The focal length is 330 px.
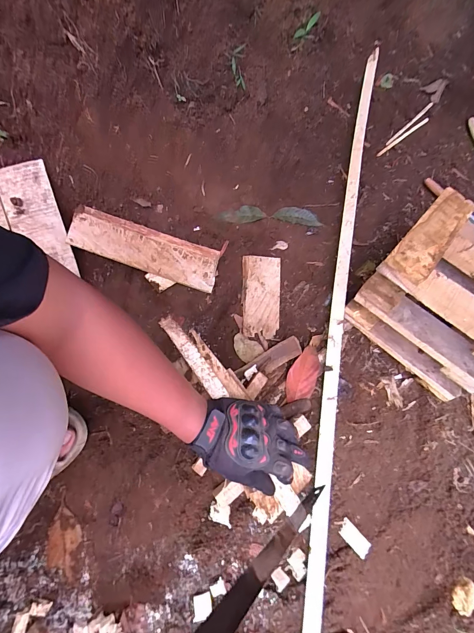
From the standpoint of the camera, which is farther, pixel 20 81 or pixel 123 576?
pixel 20 81

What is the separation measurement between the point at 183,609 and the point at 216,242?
2.009 ft

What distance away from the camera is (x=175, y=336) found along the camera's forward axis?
50.6 cm

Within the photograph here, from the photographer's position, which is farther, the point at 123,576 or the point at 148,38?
the point at 148,38

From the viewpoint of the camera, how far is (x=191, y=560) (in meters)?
0.51

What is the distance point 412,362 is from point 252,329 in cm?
29.4

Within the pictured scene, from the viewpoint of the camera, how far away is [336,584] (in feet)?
1.67

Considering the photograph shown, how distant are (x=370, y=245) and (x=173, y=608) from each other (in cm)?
74.6

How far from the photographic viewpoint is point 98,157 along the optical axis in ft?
2.13

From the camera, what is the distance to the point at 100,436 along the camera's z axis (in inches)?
21.69

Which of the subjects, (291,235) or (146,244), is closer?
(146,244)

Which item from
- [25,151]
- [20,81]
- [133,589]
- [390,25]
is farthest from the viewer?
[390,25]

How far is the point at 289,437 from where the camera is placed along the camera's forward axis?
18.69 inches

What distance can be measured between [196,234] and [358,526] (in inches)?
23.44

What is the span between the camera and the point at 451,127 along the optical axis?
84.0 cm

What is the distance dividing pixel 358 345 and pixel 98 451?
0.51 meters

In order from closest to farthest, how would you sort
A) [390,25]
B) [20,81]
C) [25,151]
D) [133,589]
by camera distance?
[133,589] < [20,81] < [25,151] < [390,25]

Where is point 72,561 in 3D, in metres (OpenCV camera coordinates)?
(-0.248, 0.368, 0.491)

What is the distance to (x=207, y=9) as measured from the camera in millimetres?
638

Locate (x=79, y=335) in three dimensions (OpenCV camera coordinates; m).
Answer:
(-0.144, 0.017, 0.299)

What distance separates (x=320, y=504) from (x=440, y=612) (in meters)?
0.25

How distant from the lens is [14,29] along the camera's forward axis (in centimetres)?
55.8

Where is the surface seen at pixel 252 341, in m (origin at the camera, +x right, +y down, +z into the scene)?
(0.029, 0.047, 0.618)
